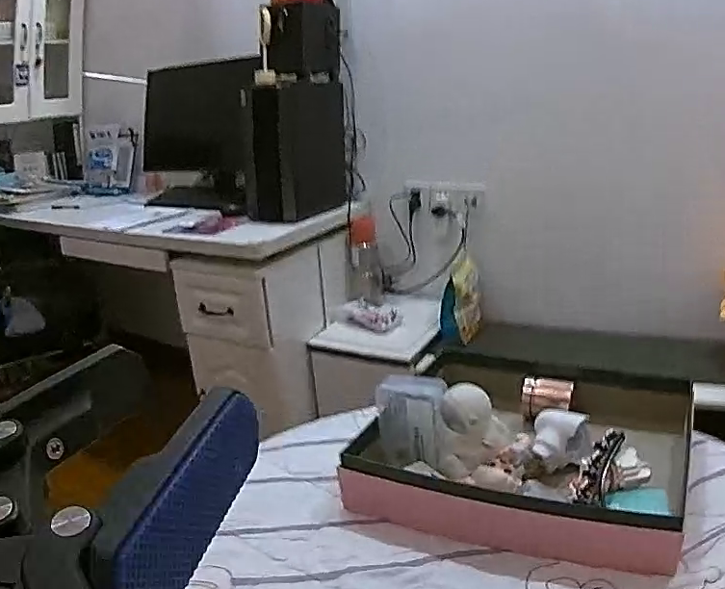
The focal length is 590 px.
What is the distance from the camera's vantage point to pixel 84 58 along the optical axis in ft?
7.402

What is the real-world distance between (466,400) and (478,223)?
47.11 inches

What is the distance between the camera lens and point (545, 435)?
49.5 centimetres

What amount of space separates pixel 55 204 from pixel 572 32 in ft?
6.114

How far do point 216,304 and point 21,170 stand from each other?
1.470 m

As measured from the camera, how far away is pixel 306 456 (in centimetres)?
55.9

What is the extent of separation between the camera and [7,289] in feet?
5.538

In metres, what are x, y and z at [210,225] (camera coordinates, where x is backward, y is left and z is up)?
(-1.540, 0.409, 0.172)

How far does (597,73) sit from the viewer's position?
134.0cm

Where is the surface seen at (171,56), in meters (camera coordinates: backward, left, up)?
(-1.991, 0.740, 0.836)

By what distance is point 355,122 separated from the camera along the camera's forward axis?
169.9cm

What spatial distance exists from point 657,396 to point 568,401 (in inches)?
3.65

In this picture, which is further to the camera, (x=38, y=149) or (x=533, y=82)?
(x=38, y=149)

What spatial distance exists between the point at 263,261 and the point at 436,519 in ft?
3.259

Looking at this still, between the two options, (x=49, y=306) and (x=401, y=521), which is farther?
(x=49, y=306)

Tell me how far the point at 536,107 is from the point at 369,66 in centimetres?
50.9

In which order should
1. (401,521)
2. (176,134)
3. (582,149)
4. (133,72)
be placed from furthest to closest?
(133,72)
(176,134)
(582,149)
(401,521)

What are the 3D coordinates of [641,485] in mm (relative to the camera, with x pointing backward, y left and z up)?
(-415, -211, -157)

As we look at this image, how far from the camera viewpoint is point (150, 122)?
74.40 inches

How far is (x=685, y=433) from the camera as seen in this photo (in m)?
0.485

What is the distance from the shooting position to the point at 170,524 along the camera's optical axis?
93 mm

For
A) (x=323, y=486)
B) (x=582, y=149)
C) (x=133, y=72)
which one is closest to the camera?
(x=323, y=486)

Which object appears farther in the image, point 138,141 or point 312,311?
point 138,141
